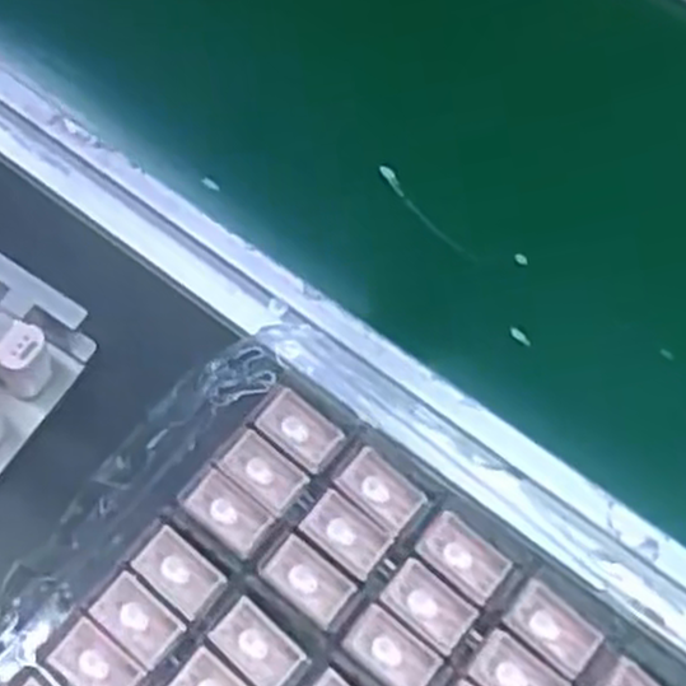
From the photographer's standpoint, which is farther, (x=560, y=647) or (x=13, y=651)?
(x=560, y=647)

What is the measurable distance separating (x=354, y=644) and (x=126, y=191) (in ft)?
0.791

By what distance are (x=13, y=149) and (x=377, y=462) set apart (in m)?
0.239

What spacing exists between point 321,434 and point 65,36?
582mm

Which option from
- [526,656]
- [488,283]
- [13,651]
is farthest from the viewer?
[488,283]

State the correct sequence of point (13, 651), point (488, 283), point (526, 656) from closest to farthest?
point (13, 651) < point (526, 656) < point (488, 283)

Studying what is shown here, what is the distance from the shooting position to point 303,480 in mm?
410

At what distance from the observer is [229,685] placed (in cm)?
38.0

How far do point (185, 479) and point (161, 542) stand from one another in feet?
0.098

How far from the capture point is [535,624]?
1.341 feet

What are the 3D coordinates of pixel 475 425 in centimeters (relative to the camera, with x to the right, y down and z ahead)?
(5.8, 3.7, 45.2)

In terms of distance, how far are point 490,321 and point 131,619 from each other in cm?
61.6

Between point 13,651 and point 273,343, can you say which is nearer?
point 13,651

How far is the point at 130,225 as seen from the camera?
0.472 m

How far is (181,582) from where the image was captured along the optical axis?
394mm

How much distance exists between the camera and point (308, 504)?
0.407 meters

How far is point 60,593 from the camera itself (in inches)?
14.68

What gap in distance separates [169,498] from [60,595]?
0.187 feet

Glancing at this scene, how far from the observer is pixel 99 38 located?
84.5 centimetres

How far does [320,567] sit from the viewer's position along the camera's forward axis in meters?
0.406

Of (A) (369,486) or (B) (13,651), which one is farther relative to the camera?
(A) (369,486)

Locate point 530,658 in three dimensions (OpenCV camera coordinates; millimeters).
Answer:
(72, 124, 403)

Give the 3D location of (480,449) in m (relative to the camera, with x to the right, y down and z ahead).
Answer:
(0.060, 0.048, 0.451)
